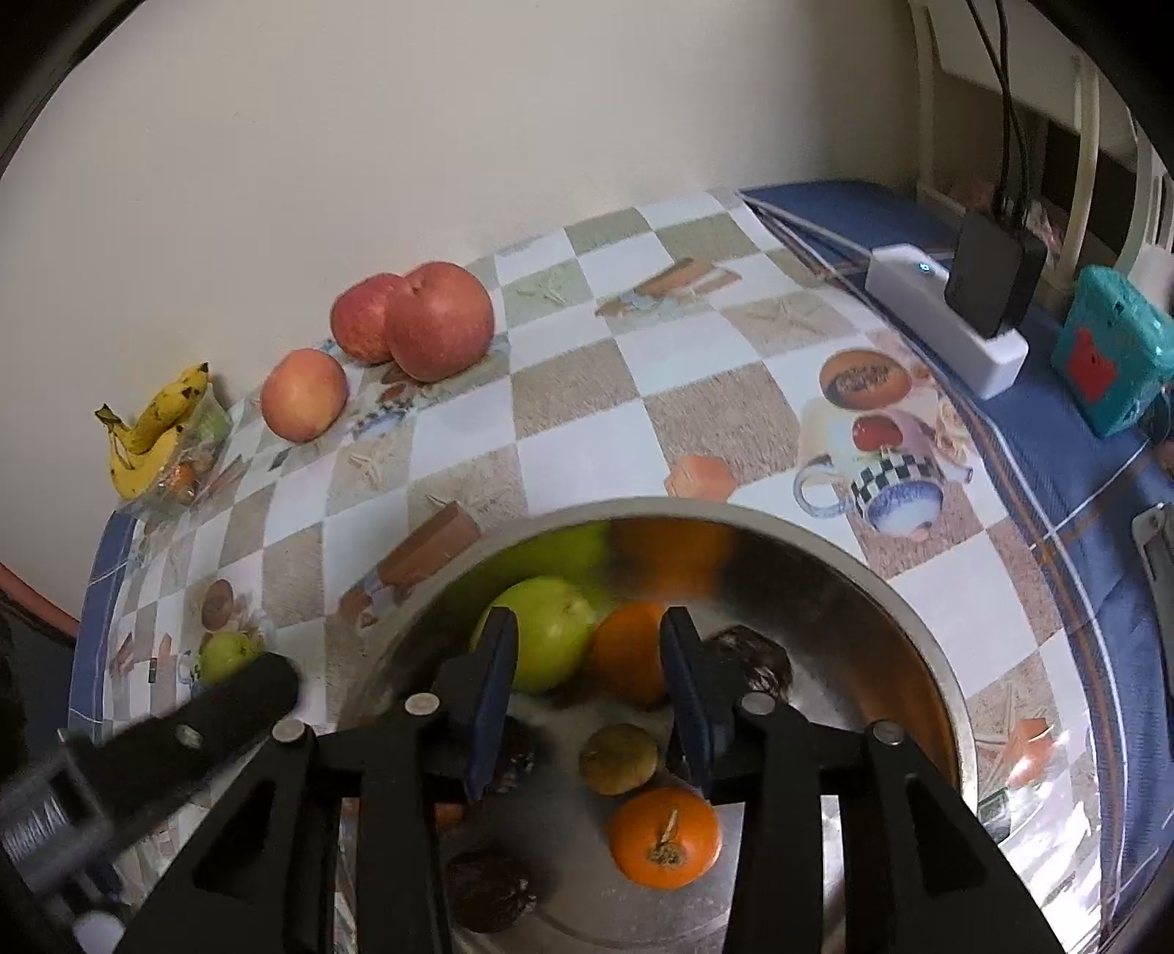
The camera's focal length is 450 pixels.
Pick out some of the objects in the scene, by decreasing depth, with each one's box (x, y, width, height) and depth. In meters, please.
green apple: [472, 576, 123, 117]; 0.146 m
dark wrinkled fruit: [489, 716, 46, 78]; 0.140 m
small brown fruit: [579, 724, 80, 72]; 0.130 m
metal bowl: [341, 499, 636, 455]; 0.129 m
dark wrinkled fruit: [707, 625, 86, 76]; 0.127 m

